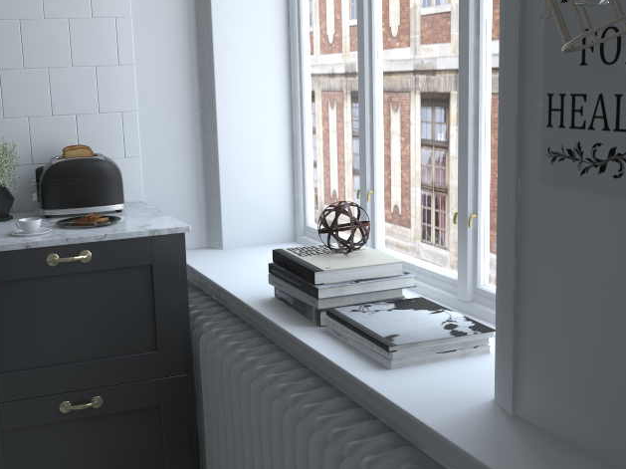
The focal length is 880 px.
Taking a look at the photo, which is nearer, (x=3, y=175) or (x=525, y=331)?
(x=525, y=331)

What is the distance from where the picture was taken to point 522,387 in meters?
1.66

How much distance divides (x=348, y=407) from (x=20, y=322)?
1.07m

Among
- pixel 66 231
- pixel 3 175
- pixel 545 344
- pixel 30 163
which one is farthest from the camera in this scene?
pixel 30 163

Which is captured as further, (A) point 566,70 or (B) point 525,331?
(B) point 525,331

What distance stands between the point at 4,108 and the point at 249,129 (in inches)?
34.7

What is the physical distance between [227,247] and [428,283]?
996mm

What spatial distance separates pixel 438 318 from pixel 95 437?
1195mm

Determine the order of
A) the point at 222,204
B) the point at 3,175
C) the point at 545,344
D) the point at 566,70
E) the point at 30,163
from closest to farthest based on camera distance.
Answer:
the point at 566,70 < the point at 545,344 < the point at 3,175 < the point at 30,163 < the point at 222,204

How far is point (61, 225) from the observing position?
271cm

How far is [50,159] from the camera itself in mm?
2975

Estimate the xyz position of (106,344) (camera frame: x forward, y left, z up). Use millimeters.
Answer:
(2660, 631, -335)

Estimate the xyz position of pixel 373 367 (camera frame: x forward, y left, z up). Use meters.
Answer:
(1.96, -0.13, -0.29)

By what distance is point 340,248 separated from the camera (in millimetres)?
2521

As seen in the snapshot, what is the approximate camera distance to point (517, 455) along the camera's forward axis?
4.95ft

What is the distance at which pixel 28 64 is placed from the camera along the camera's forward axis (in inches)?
119

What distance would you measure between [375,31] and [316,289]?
927mm

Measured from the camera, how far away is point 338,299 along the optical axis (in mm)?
2311

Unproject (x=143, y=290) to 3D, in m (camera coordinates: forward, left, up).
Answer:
(2.68, 0.52, -0.17)

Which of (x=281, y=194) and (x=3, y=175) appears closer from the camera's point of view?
(x=3, y=175)

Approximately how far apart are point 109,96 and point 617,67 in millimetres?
2154

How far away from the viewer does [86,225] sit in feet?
9.00

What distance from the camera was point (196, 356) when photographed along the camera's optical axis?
9.26ft
